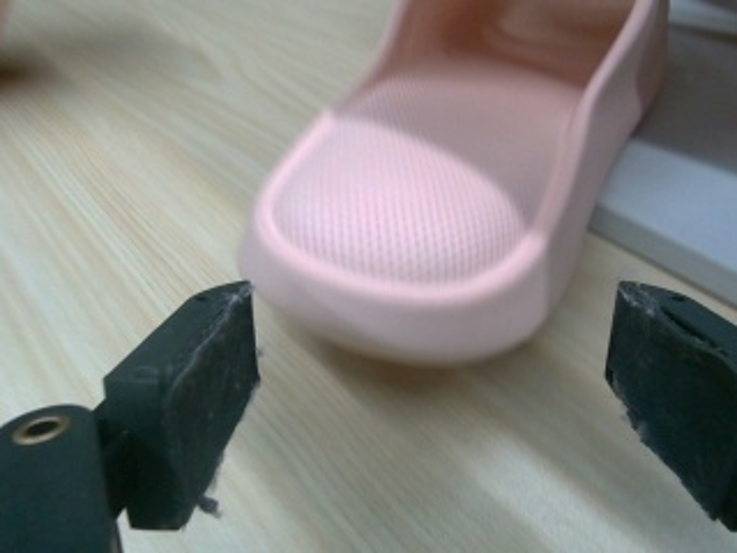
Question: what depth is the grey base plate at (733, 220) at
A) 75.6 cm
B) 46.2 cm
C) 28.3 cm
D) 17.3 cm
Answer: D

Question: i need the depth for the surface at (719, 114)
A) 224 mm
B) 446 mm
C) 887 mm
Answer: A

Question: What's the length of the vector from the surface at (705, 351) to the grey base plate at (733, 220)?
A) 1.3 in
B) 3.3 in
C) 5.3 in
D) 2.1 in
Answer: C

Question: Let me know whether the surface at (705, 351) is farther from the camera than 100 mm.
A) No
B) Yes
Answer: A

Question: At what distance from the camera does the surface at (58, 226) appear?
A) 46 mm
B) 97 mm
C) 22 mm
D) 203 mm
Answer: D

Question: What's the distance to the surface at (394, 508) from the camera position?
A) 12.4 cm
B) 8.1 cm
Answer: A

